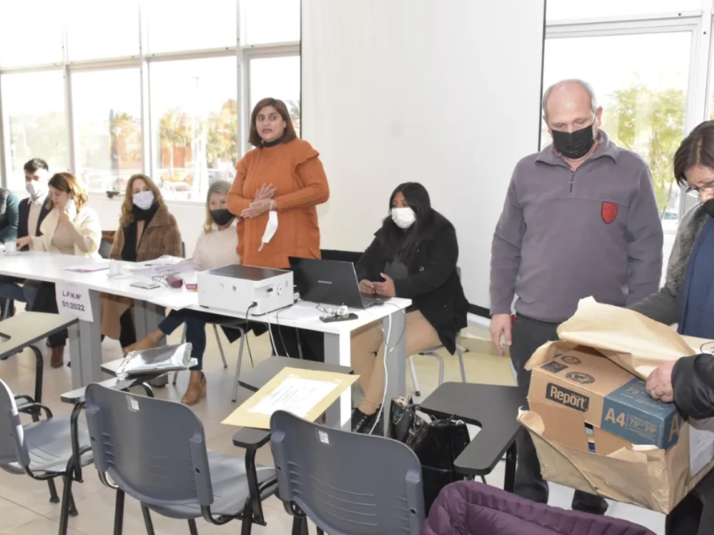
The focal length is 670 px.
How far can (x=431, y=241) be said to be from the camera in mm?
3397

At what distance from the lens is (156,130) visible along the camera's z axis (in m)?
6.75

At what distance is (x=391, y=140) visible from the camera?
4.71m

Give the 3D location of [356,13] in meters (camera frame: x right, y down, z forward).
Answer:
(-0.01, -1.81, 4.80)

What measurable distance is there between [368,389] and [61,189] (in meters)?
2.55

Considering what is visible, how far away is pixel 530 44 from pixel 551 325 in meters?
2.47

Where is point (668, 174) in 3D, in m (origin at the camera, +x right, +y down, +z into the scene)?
(1.97, -0.58, 4.23)

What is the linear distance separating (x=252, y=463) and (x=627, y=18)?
3.66 meters

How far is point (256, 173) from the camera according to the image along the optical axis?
11.9 ft

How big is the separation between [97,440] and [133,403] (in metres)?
0.24

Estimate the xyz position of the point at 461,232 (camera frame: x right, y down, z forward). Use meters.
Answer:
(0.69, -0.23, 4.45)

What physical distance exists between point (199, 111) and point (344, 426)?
469 centimetres

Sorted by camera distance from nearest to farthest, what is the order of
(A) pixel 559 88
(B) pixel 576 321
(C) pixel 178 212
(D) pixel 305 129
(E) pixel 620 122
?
(B) pixel 576 321
(A) pixel 559 88
(E) pixel 620 122
(D) pixel 305 129
(C) pixel 178 212

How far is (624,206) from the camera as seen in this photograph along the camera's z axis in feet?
6.71

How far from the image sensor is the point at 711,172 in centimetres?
160

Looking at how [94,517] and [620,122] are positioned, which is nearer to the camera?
[94,517]

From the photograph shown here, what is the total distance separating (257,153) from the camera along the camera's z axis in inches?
145

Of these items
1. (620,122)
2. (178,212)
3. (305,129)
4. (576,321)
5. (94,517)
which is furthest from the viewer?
(178,212)

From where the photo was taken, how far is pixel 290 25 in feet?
18.8

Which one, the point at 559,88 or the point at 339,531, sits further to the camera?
the point at 559,88

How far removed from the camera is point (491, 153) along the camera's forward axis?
167 inches

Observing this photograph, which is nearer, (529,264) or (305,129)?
(529,264)

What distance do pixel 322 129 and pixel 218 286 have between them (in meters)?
2.43
